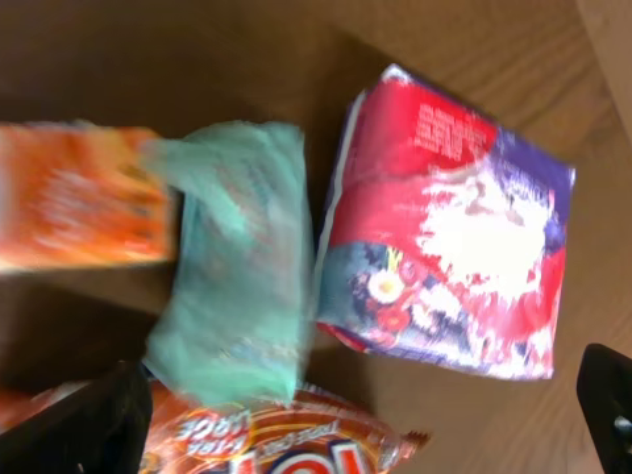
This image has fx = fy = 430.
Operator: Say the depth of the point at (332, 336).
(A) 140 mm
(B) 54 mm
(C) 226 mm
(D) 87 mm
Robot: (C) 226 mm
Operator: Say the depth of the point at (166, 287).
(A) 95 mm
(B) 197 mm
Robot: (B) 197 mm
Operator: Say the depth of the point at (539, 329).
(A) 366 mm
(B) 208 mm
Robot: (B) 208 mm
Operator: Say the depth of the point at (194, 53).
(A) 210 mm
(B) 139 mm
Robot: (A) 210 mm
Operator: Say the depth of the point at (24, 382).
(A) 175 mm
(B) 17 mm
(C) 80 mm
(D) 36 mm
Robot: (A) 175 mm
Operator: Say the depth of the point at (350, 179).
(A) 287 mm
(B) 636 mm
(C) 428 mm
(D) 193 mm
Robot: (D) 193 mm
